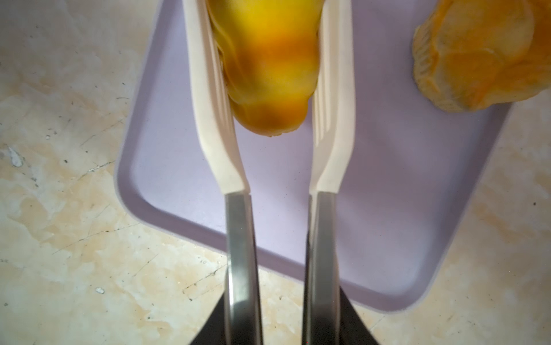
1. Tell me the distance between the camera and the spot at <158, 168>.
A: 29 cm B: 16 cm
B
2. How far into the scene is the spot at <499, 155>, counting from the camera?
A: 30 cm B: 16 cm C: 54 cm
B
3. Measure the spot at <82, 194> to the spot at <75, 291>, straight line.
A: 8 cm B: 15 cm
A
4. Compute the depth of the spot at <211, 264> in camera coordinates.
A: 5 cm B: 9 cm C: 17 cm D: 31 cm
C
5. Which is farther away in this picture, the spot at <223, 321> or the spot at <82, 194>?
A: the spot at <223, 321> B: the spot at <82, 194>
B
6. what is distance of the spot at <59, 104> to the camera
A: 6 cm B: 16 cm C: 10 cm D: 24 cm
B
